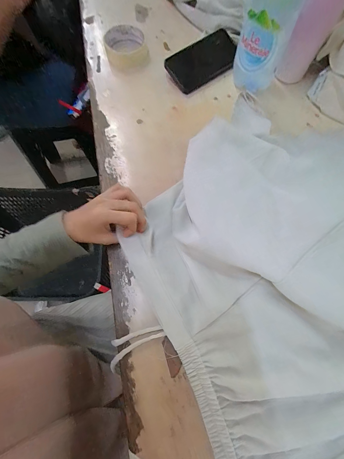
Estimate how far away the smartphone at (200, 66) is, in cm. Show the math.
Edge pixels: (172, 80), (234, 43)
True size across the view ~ 15.1 cm
Size in the image = sqrt((234 - 172)**2 + (80 - 43)**2) = 72 px
Focal length ~ 220 px
Depth = focal length * true size / size in the image = 220 * 15.1 / 72 = 46.1 cm
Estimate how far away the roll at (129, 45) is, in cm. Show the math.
Edge pixels: (126, 24), (126, 71)
True size across the view ~ 9.9 cm
Size in the image = 71 - 24 = 47 px
Depth = focal length * true size / size in the image = 220 * 9.9 / 47 = 46.3 cm
